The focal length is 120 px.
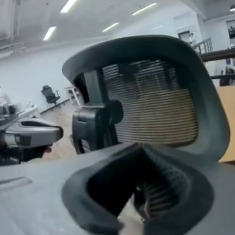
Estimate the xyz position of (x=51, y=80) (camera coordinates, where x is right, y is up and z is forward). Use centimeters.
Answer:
(-307.4, 153.8, 536.3)

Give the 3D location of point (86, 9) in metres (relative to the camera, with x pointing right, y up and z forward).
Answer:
(-1.441, 4.144, 3.768)

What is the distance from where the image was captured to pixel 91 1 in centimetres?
324.8

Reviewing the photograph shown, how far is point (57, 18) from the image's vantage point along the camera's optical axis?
12.585ft

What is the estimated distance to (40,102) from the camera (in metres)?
5.320

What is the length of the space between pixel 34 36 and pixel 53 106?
3284mm

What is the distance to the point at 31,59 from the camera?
4.658 m

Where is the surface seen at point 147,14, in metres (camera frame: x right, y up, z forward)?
(1.198, 4.569, 4.190)

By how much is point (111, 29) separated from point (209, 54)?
5.973 meters

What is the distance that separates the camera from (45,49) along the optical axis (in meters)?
4.866

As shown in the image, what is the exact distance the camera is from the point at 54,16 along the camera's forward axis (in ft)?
11.770

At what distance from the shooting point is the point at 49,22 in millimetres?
3949

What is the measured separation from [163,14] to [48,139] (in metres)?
6.011

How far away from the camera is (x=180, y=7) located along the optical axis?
10.883 feet

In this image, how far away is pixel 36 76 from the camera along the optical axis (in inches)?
195.40
